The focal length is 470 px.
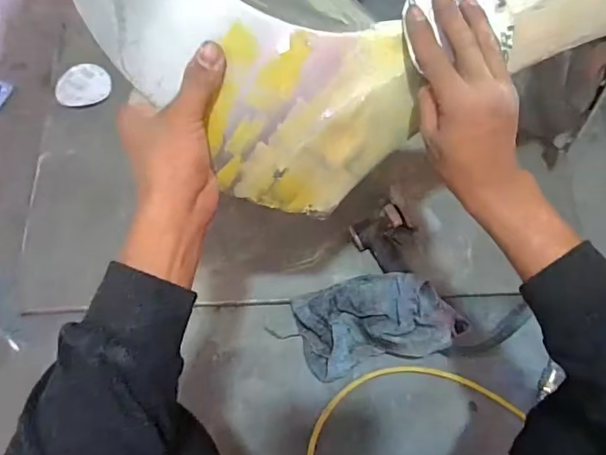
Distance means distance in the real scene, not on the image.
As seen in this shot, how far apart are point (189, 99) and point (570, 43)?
0.37m

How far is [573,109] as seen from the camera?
28.24 inches

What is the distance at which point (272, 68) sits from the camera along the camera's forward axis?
348 mm

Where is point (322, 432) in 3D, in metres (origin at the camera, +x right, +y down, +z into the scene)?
(0.029, 0.296, 0.677)

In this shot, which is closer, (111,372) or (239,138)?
(111,372)

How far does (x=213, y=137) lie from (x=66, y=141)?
0.60 metres

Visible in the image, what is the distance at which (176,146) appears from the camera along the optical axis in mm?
328

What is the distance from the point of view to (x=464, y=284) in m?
0.72

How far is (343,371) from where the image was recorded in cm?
67.9

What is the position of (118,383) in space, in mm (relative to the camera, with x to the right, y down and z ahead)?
(-109, 93, 289)

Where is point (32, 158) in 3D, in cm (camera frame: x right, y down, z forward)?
(-45.3, -11.6, 83.1)

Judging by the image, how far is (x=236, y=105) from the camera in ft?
1.18

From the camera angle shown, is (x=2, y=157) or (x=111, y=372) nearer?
(x=111, y=372)

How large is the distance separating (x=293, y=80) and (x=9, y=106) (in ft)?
2.44

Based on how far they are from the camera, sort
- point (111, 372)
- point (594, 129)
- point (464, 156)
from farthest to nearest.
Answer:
point (594, 129) → point (464, 156) → point (111, 372)

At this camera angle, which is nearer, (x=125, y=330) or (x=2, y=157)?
(x=125, y=330)

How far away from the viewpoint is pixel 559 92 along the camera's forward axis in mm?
744

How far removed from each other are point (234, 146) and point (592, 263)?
0.29 m

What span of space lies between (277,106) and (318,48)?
0.05m

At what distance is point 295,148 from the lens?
388mm

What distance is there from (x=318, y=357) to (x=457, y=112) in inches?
18.71

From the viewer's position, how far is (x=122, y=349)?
0.29 metres

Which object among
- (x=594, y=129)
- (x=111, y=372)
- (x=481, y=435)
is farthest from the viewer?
(x=594, y=129)
